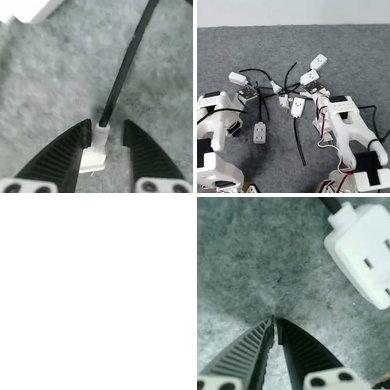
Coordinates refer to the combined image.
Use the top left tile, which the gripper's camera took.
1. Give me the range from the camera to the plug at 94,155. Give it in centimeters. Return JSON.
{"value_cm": 13.0}
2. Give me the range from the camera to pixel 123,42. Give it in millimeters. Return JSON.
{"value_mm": 109}
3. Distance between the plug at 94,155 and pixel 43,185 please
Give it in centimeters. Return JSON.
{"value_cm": 6.0}
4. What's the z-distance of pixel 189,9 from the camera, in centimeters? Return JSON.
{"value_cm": 10.0}
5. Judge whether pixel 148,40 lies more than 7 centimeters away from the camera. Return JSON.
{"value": true}
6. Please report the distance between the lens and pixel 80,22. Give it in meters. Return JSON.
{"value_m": 0.105}
